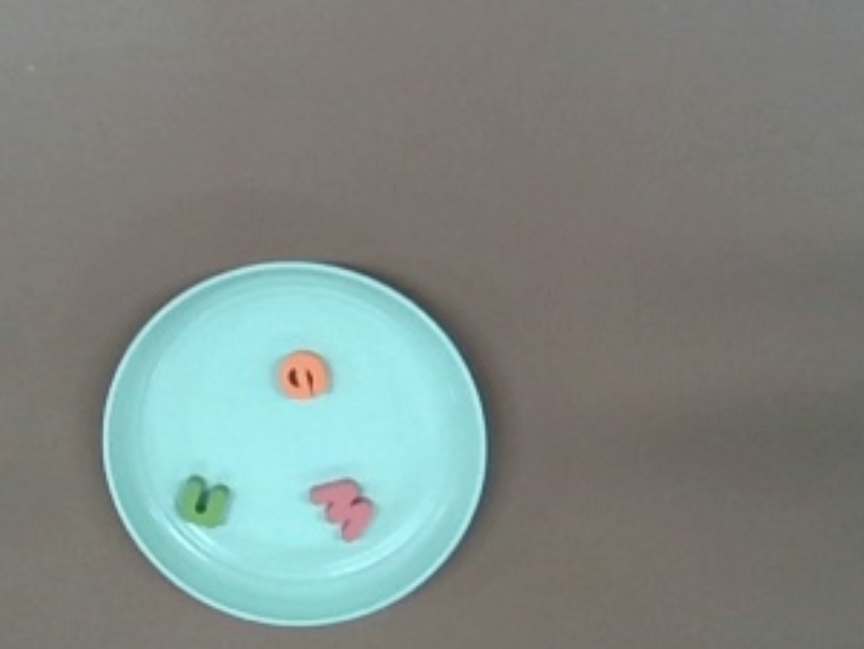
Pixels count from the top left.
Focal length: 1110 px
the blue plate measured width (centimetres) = 19.8
